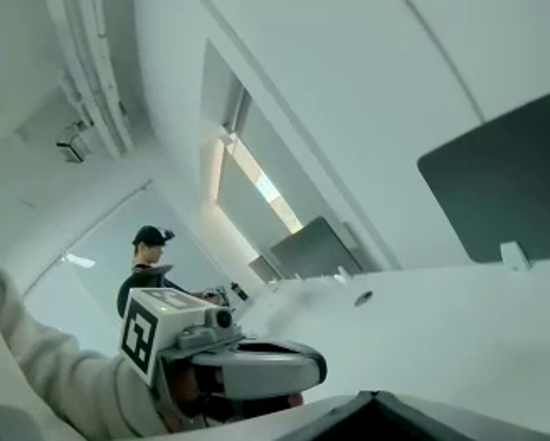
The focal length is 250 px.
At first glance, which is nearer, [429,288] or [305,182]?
[429,288]

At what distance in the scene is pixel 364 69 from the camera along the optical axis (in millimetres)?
508

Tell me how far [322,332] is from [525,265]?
561 mm

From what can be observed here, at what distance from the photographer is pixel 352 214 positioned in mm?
783

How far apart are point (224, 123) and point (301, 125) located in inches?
36.11

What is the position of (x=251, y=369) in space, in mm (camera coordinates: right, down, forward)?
(-23, 106, 173)

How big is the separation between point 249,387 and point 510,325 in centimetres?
35.2

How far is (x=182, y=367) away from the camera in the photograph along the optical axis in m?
0.194

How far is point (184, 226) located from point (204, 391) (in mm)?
2687

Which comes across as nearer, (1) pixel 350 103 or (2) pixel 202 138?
(1) pixel 350 103

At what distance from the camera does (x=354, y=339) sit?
0.530m

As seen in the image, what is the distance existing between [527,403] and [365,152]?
2.057ft

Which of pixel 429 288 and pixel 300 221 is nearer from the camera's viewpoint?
pixel 429 288

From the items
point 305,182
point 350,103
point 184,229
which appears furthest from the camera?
point 184,229

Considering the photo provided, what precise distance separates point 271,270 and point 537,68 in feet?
5.977

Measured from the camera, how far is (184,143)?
1.928m

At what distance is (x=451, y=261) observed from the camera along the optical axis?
55.6 cm

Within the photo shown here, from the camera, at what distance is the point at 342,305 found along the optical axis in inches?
29.04

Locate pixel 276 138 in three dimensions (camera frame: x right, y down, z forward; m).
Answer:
(-0.003, -0.395, 1.277)

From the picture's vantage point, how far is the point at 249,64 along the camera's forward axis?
31.52 inches

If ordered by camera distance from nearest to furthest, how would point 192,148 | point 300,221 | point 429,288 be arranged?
point 429,288, point 300,221, point 192,148

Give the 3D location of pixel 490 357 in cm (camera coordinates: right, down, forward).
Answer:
(27.5, 18.0, 21.9)

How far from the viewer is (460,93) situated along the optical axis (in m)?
0.358
